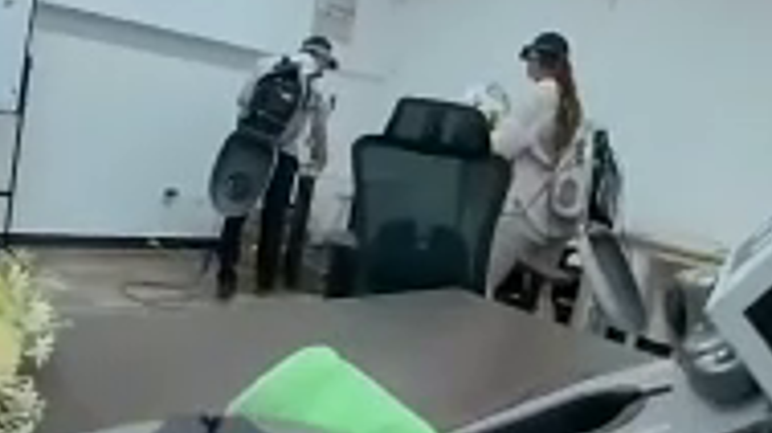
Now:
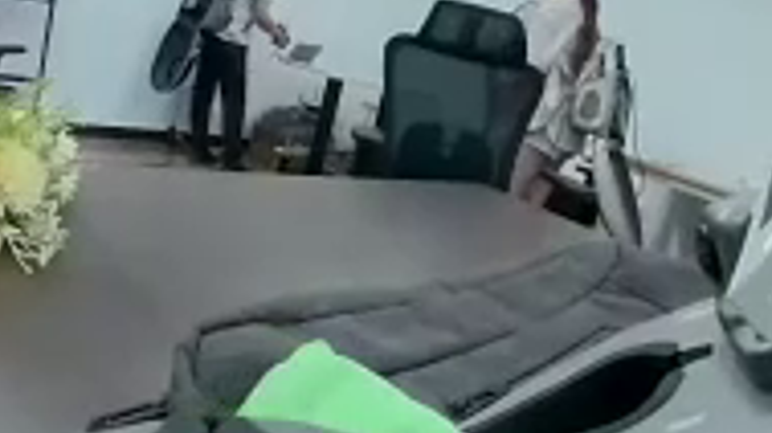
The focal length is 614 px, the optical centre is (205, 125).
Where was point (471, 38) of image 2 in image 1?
[436, 133]
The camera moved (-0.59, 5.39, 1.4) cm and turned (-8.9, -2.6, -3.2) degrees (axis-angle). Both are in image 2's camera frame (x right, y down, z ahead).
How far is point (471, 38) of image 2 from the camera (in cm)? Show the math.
Match in image 1: (436, 133)
Lens distortion: too large to triangulate
Depth ≈ 184.5 cm
